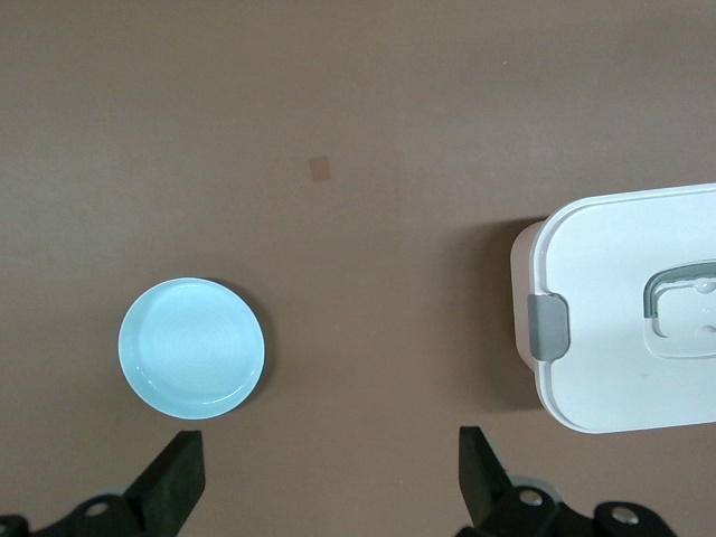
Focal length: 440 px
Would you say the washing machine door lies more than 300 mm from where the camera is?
I'd need a view that shows the washing machine door, and this one doesn't.
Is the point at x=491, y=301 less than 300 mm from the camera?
no
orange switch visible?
no
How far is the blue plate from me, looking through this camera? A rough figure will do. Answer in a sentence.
The camera is separated from the blue plate by 566 mm.
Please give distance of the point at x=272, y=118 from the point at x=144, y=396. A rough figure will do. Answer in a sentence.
The segment joining the point at x=272, y=118 and the point at x=144, y=396 has a length of 394 mm.
